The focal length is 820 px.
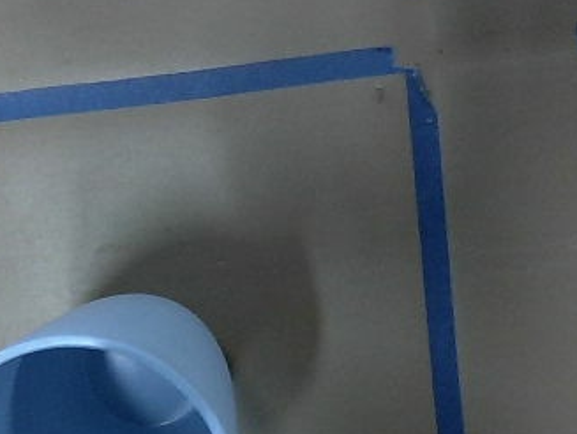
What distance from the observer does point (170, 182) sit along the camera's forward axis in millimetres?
292

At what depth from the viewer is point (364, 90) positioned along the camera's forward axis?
0.288m

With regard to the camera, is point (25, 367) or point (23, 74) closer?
point (25, 367)

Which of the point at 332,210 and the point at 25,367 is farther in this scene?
the point at 332,210

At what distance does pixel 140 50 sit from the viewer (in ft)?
0.939

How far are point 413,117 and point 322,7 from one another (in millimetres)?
50

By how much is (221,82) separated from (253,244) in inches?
2.32

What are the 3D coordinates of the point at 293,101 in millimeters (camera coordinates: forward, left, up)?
(288, -2, 41)

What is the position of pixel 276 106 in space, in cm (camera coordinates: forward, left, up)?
(28.9, 0.4, 3.9)

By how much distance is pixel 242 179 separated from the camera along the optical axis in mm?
292

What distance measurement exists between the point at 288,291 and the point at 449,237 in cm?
6.1

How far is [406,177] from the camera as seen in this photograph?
292 mm

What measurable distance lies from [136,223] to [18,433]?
0.275ft

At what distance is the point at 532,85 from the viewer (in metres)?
0.288

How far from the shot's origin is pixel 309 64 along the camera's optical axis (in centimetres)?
28.7

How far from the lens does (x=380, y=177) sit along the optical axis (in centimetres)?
29.2

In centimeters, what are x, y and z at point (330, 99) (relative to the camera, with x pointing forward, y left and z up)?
(28.8, -1.5, 4.1)

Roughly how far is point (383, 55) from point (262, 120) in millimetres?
48

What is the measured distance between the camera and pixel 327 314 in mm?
299

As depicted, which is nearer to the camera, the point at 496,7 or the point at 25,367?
the point at 25,367

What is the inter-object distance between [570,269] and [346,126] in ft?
0.315
